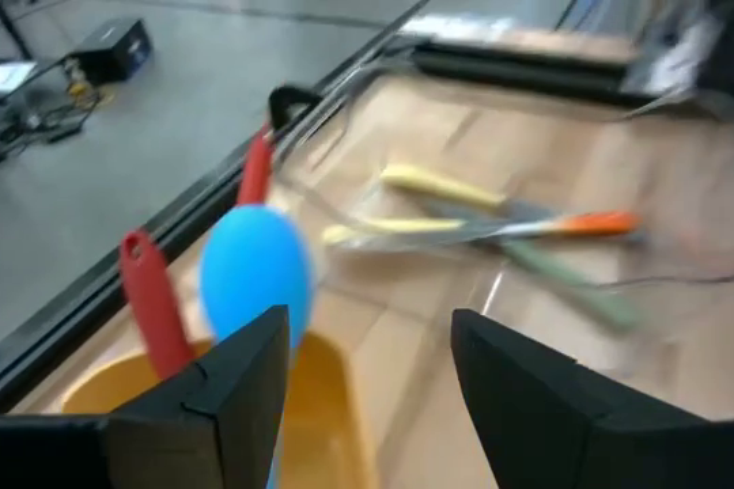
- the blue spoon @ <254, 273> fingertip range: 10.3 cm
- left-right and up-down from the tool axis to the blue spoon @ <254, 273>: left by 4.5 cm, down by 2.4 cm
